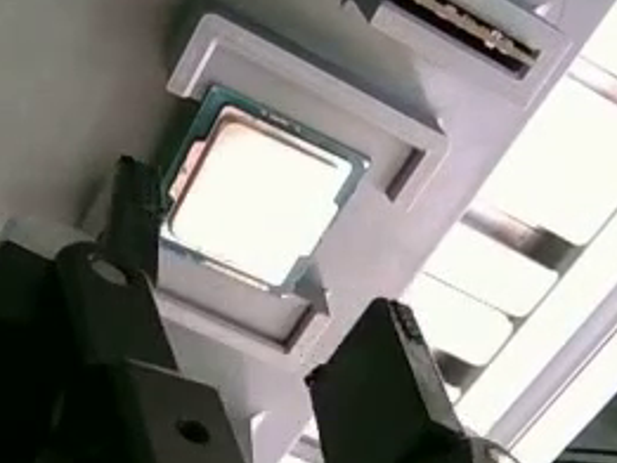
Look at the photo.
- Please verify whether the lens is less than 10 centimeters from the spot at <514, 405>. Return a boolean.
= False
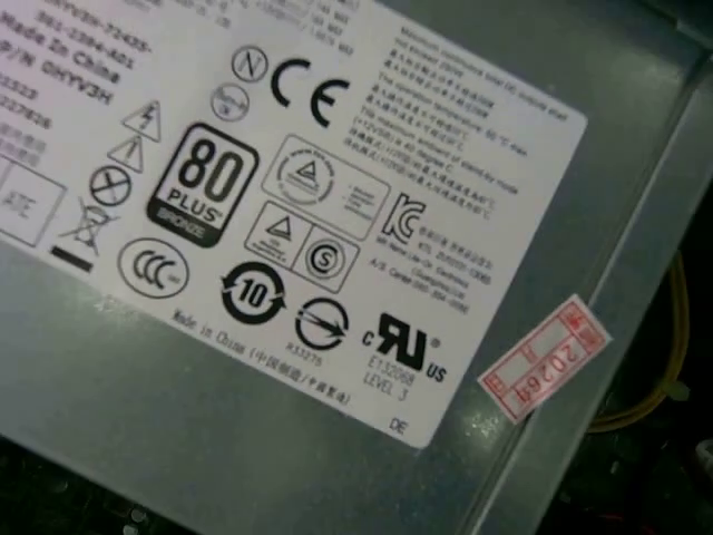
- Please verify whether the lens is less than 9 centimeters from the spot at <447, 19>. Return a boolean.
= True
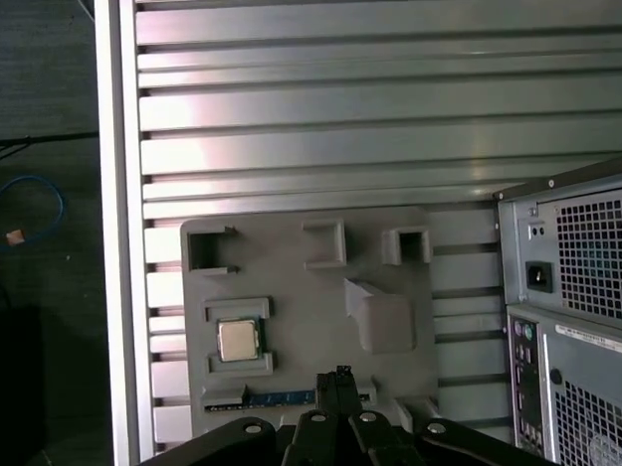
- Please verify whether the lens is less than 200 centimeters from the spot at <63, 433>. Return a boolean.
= True
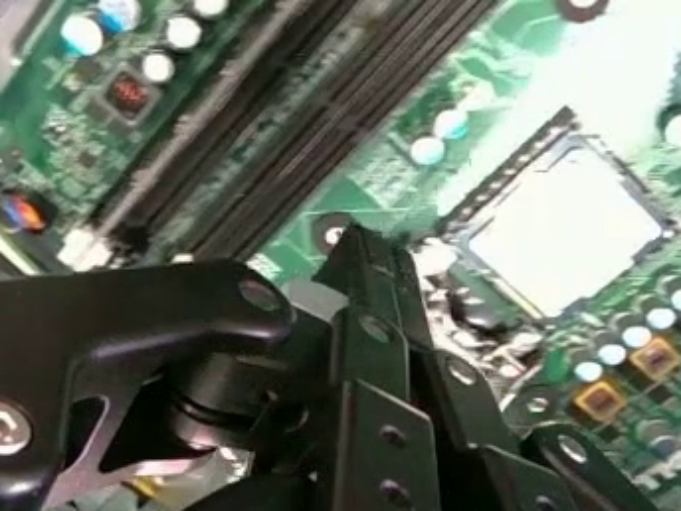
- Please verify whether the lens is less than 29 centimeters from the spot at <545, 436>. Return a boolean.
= True
